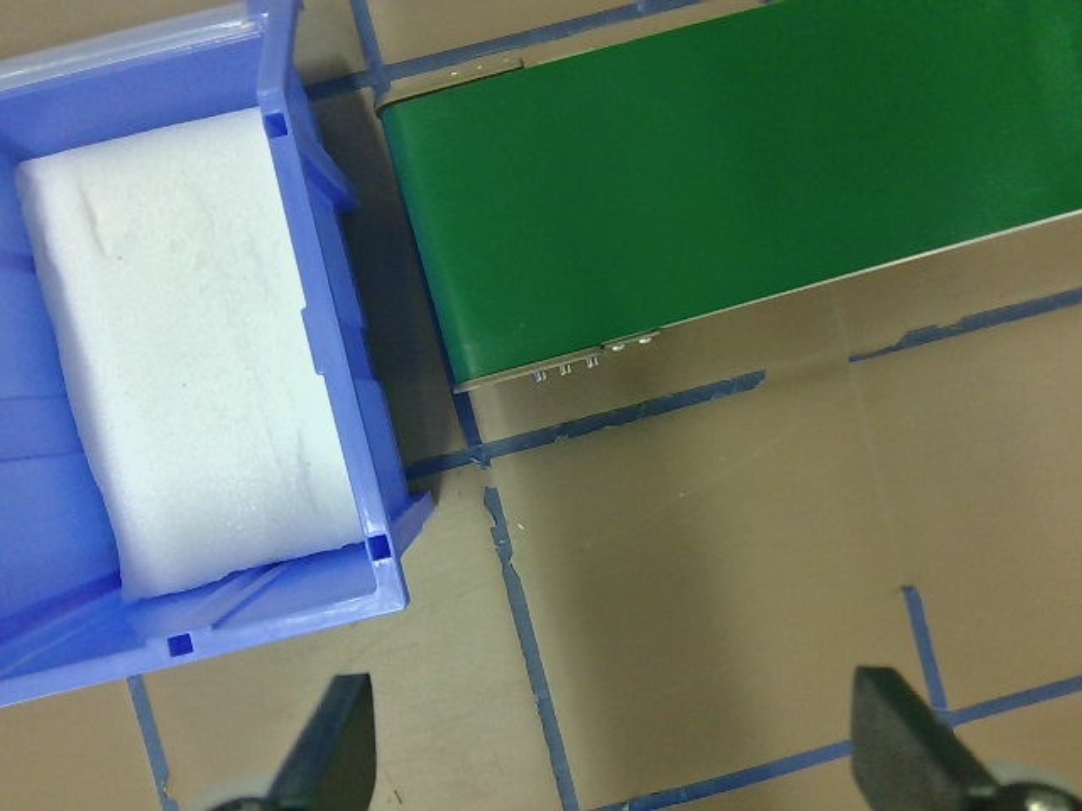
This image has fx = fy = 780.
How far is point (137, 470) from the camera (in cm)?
45.0
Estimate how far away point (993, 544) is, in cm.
49.3
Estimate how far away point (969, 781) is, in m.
0.110
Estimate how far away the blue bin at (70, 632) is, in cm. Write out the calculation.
Actual size ≈ 31.4 cm
Edges: (82, 43), (227, 651)
Size in pixels = √((227 - 82)² + (651 - 43)²) = 625 px
Distance = focal length × actual size / size in pixels = 780 × 31.4 / 625 = 39.2 cm
